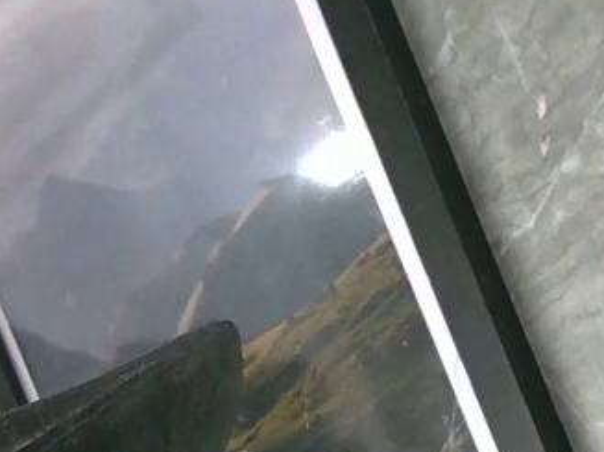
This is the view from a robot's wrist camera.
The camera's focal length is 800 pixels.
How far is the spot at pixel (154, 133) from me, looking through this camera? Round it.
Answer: About 41 cm
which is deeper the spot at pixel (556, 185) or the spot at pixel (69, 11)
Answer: The spot at pixel (69, 11)
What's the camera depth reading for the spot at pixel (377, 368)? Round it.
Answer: About 35 cm
